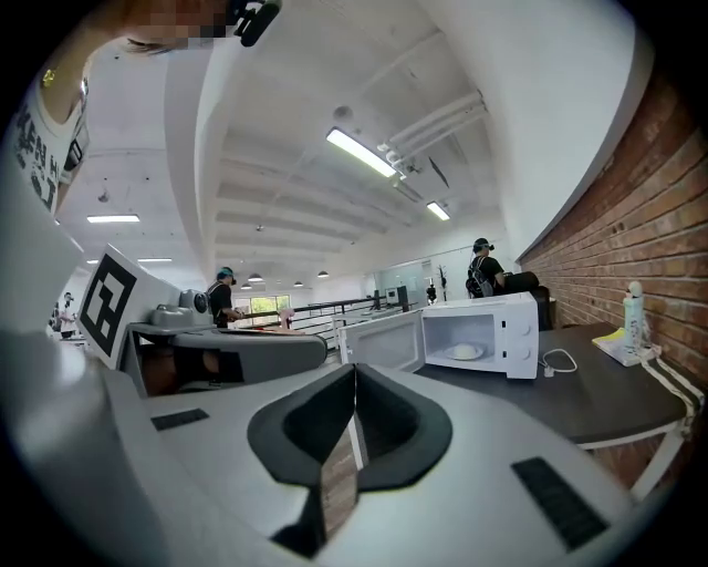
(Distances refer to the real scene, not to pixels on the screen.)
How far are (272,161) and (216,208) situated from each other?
1984 mm

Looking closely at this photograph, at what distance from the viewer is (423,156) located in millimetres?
2087

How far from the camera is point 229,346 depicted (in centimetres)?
7.9

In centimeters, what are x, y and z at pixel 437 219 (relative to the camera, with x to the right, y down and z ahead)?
(244.7, -187.0, 458.3)

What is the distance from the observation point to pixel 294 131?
1739 millimetres

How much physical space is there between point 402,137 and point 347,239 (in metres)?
3.828

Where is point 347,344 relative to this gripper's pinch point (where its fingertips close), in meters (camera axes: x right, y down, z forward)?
(-0.019, 0.143, 0.392)

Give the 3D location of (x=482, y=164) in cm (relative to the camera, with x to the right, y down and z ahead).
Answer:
(227.2, -210.9, 220.1)

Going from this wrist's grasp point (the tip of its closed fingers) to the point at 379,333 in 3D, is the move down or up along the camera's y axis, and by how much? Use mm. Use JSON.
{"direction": "down", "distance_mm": 128}

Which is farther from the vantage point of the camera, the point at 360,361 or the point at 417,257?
the point at 417,257

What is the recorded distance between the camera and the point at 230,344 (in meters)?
0.080

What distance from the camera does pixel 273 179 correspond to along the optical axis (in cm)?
268.1

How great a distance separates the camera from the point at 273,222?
3919mm

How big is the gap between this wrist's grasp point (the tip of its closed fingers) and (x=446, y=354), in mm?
681

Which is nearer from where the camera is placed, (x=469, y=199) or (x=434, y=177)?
(x=434, y=177)

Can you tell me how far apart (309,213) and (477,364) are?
4141 millimetres

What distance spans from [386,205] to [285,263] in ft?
12.147

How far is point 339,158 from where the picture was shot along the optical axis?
2.440m

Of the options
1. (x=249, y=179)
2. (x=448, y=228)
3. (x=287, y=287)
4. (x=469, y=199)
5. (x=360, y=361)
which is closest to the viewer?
(x=360, y=361)

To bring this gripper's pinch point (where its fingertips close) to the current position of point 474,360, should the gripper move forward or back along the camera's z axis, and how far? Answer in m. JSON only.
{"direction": "forward", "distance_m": 0.405}

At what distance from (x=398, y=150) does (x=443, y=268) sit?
362.6cm

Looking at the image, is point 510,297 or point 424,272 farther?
point 424,272

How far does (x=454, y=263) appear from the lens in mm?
4292

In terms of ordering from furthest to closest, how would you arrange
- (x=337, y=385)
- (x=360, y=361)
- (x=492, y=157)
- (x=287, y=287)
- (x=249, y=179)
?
(x=287, y=287) → (x=249, y=179) → (x=492, y=157) → (x=360, y=361) → (x=337, y=385)

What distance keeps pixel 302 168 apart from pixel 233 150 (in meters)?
1.157

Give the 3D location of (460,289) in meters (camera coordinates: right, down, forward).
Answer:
(2.867, 0.213, 4.155)

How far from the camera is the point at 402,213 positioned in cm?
452.0
